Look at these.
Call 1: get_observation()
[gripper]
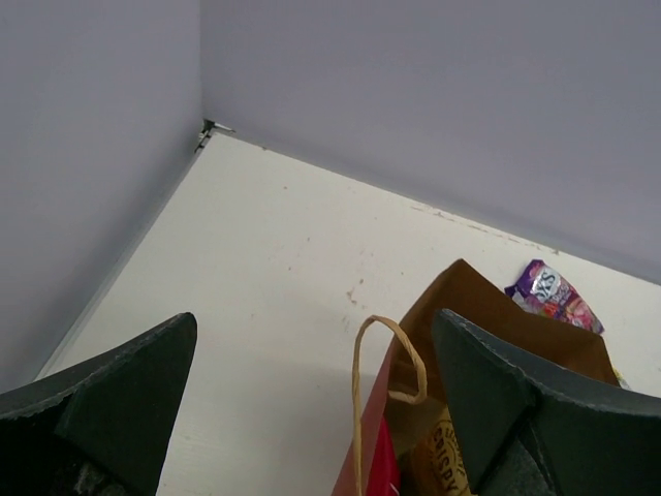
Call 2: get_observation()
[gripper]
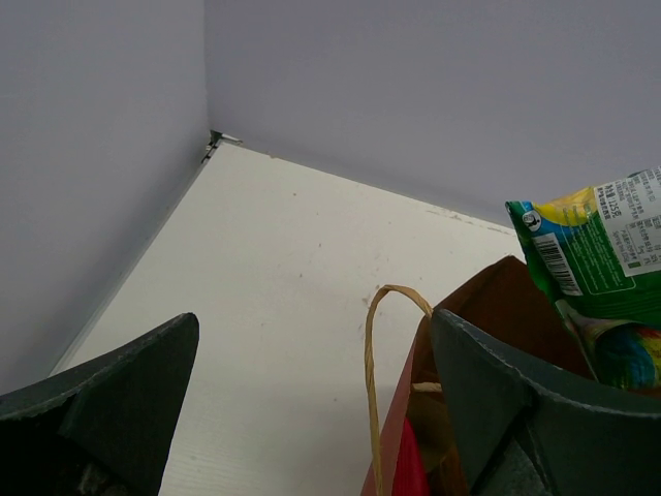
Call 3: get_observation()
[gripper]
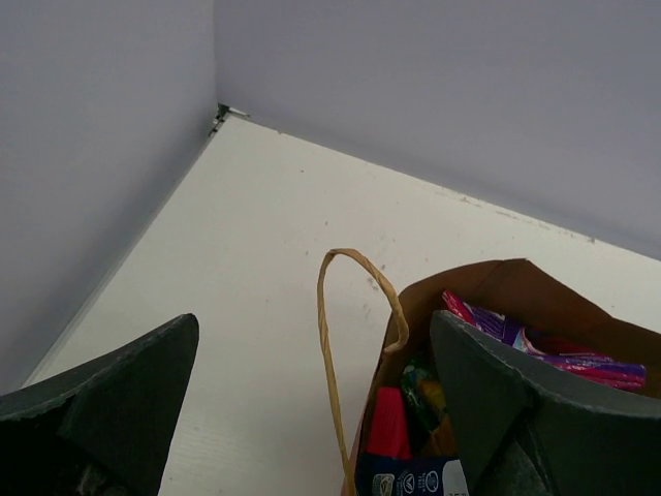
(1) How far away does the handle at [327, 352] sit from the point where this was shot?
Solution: 468 millimeters.
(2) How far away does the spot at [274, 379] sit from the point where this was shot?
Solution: 437 millimeters.
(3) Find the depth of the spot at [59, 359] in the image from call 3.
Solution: 405 millimeters.
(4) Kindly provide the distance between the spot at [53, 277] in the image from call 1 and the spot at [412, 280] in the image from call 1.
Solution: 468 millimeters.
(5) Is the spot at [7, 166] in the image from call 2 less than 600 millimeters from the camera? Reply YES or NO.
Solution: YES.
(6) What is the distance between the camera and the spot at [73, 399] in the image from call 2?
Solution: 76 millimeters.
